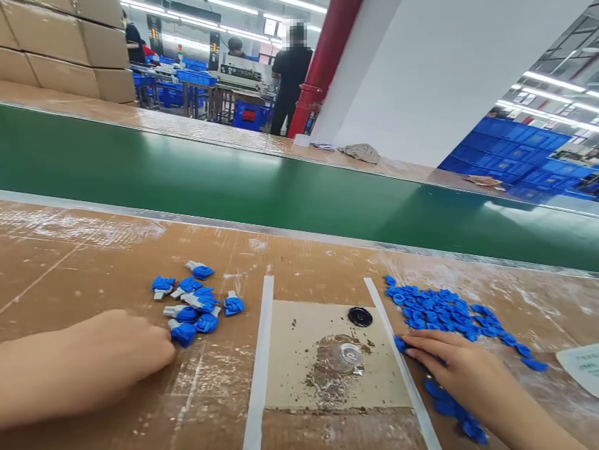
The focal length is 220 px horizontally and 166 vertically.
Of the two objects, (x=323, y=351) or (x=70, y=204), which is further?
(x=70, y=204)

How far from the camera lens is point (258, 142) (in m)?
1.016

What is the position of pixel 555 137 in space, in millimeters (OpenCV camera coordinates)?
(1595, -717, 1575)

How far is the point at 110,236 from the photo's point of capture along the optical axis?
1.094 ft

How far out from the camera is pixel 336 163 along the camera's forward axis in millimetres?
1091

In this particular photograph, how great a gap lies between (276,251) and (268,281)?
0.082m

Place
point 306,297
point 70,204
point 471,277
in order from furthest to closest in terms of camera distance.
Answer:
point 471,277, point 70,204, point 306,297

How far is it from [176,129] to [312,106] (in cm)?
122.2

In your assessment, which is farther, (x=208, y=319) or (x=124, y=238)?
(x=124, y=238)

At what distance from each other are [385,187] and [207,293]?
1.364 metres

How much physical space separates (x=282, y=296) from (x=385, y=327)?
158 mm

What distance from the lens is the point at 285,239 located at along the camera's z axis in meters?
0.441

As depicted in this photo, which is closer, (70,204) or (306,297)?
(306,297)

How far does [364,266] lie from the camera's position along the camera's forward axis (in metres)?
0.434

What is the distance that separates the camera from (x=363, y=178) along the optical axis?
4.857 feet

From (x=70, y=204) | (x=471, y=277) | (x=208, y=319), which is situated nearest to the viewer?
(x=208, y=319)

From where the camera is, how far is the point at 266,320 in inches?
11.16

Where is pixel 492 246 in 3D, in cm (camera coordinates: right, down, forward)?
(130.6, 20.0, 164.3)

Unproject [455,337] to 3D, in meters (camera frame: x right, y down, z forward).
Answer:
(0.180, 0.173, 0.269)

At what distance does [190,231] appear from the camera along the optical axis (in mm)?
390

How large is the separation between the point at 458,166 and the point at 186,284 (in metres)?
2.289

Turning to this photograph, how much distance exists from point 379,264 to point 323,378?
27.2 cm

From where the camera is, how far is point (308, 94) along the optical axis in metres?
1.625
